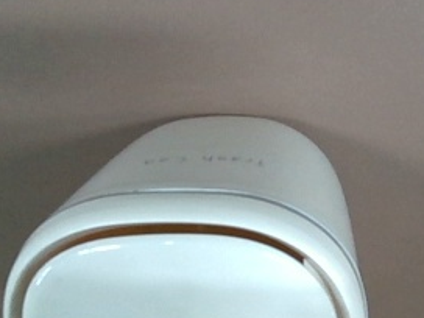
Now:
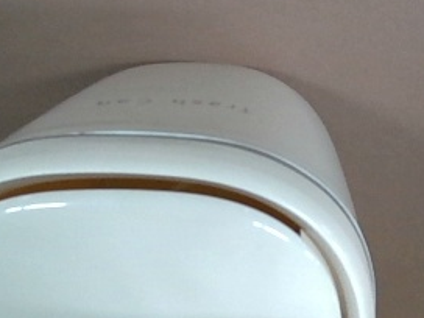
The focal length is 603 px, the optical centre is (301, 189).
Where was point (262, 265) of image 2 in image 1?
[274, 288]
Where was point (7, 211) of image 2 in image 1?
[80, 253]
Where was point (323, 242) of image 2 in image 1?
[321, 269]
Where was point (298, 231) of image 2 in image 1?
[301, 261]
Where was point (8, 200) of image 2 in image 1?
[82, 245]
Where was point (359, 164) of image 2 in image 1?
[364, 193]
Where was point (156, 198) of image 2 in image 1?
[192, 240]
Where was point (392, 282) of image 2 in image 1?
[399, 295]
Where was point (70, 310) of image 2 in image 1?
out of view
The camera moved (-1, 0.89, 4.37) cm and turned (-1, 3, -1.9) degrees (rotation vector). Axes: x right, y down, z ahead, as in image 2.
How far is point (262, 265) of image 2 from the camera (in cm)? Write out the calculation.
Same point in image 1: (274, 288)
Lens distortion: small
Without the rotation = (274, 288) rotated by (1, -3, 1.9) degrees = (239, 276)
Parallax in x = 239 − 262 = -23 px
Pixels from centre = 239 − 301 = -62 px
Depth = (focal length × move right − pixels from centre × move ahead) / parallax = (603 × (-1) − (-62) × 4.37) / (-23) = (-603 − (-270.94)) / (-23) = -332.06 / (-23) = 14.4 cm
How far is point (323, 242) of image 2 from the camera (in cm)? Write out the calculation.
Same point in image 1: (321, 269)
Lens distortion: small
Without the rotation = (321, 269) rotated by (1, -3, 1.9) degrees = (287, 258)
Parallax in x = 287 − 323 = -36 px
Pixels from centre = 287 − 301 = -14 px
Depth = (focal length × move right − pixels from centre × move ahead) / parallax = (603 × (-1) − (-14) × 4.37) / (-36) = (-603 − (-61.18)) / (-36) = -541.82 / (-36) = 15.1 cm
